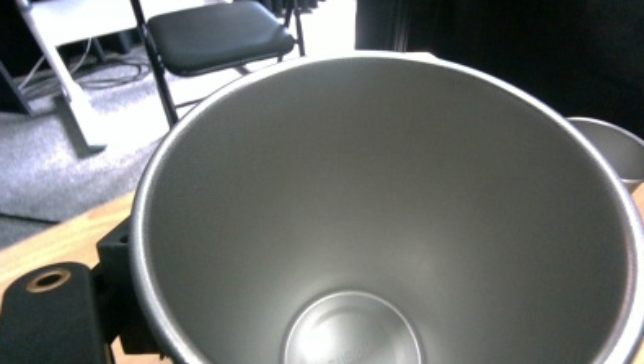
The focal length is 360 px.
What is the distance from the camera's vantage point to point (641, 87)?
961mm

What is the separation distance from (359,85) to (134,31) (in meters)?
2.192

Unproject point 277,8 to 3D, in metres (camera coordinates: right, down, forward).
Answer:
(-0.276, -1.088, 2.214)

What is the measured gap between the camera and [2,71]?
1.158m

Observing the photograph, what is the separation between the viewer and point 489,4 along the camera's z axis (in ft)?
4.081

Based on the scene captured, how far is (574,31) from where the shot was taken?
1049 millimetres

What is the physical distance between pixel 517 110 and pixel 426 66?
0.023 meters

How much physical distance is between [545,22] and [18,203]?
179.0 centimetres

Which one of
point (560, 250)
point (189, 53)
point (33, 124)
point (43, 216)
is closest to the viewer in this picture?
point (560, 250)

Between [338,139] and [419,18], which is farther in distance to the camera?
[419,18]

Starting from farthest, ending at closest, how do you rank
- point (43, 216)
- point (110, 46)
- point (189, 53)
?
point (110, 46), point (43, 216), point (189, 53)

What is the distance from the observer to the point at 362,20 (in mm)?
1369

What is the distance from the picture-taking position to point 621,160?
286 mm

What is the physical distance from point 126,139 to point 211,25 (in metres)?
0.616

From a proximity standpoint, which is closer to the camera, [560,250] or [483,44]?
[560,250]

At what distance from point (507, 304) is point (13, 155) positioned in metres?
1.702

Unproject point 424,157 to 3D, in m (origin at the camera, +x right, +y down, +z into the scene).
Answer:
(0.028, -0.007, 0.096)

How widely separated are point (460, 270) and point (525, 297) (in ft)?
0.071

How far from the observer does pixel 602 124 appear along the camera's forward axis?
0.958 ft

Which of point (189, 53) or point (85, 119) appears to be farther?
point (85, 119)

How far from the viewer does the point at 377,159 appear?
0.326ft

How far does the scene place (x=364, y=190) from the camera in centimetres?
10.5

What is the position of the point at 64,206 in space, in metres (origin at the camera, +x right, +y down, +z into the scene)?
(-0.824, 0.078, 1.142)
